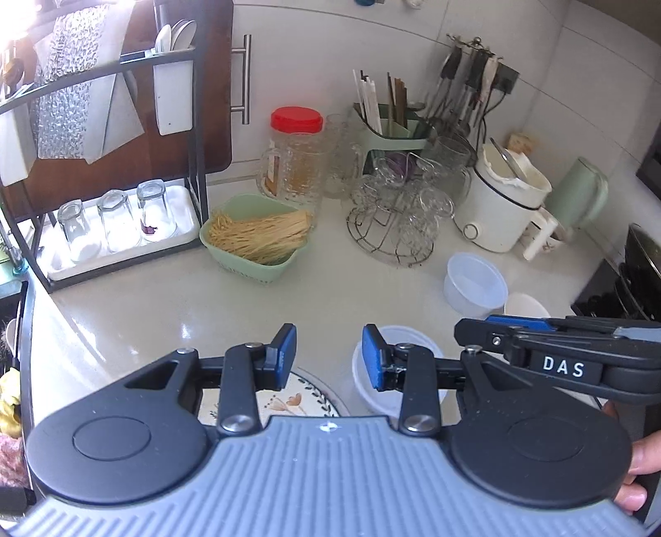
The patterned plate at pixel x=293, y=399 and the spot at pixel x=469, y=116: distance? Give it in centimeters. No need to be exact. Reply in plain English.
The patterned plate at pixel x=293, y=399 and the spot at pixel x=469, y=116 are 72 cm apart.
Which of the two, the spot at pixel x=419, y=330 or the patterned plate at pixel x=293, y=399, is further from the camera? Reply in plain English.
Comparing how far the spot at pixel x=419, y=330 and the patterned plate at pixel x=293, y=399 are from the camera, the farther is the spot at pixel x=419, y=330.
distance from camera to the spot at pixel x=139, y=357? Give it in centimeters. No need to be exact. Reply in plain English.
From where the picture was taken, the spot at pixel x=139, y=357 is about 31 cm away.
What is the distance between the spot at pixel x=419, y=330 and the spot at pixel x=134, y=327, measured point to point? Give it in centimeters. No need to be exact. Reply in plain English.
Straight-line distance, the spot at pixel x=419, y=330 to the spot at pixel x=134, y=327: 40 cm.
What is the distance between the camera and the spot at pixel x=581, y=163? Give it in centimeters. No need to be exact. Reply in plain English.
The distance from the camera to the spot at pixel x=581, y=163 comes out to 65 cm.
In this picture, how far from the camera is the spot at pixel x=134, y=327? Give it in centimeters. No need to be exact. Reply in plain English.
The z-distance from the camera to the spot at pixel x=134, y=327 is 34 cm.
